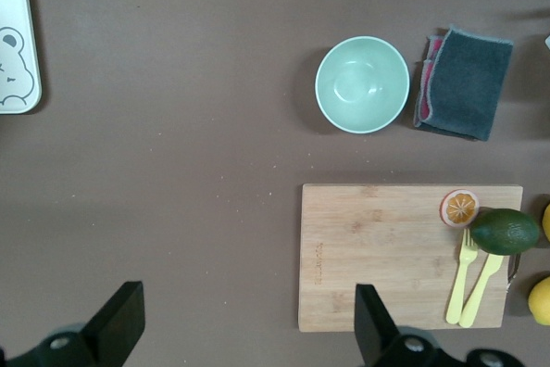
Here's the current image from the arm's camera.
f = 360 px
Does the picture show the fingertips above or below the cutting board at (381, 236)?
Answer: Below
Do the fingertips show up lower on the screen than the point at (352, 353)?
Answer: No
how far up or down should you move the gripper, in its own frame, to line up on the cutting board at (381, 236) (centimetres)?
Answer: Down: 9.4 cm
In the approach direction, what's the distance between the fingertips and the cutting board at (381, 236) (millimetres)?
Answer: 358 mm
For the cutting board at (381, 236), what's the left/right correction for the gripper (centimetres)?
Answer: Right: 17.1 cm
